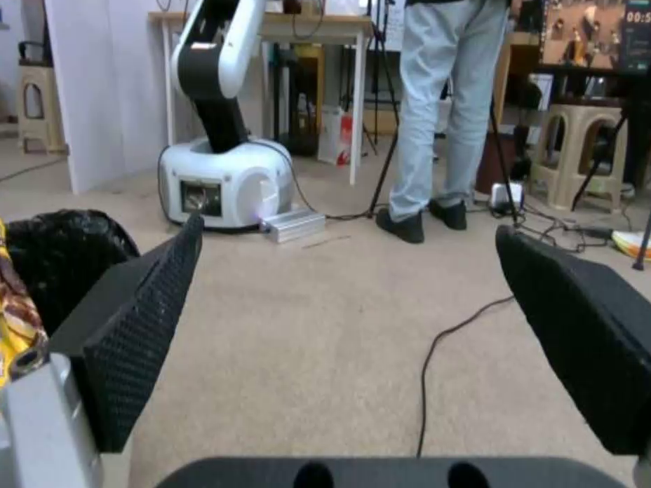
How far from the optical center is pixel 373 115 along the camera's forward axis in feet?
11.70

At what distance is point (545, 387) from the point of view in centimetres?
69.5

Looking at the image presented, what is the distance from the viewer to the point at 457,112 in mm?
1352

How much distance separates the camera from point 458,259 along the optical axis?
1.20 m

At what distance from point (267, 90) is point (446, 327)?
7.336ft

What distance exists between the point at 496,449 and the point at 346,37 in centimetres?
171.6

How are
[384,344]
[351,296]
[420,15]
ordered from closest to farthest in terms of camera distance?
[384,344], [351,296], [420,15]

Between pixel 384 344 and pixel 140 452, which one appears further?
pixel 384 344

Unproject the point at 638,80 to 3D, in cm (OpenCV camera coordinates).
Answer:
(154.3, -60.7, 167.0)

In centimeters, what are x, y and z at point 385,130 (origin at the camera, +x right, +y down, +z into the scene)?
(64.4, -91.4, 366.4)

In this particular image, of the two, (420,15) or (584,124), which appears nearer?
(420,15)

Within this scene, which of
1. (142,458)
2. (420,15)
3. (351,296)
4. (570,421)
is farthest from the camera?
(420,15)

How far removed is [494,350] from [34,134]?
9.487 feet

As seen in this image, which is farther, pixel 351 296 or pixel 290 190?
pixel 290 190

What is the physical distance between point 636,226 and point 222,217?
1812mm

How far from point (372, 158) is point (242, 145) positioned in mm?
1380

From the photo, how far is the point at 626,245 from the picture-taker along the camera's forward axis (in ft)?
4.22

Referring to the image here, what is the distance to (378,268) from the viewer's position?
43.86 inches

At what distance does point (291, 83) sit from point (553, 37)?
6.285ft

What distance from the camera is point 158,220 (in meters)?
1.41

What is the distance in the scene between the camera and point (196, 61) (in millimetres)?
1143

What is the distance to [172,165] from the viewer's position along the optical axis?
4.162 ft

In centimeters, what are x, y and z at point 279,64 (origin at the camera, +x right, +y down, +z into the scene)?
(-37.4, -109.9, 276.1)
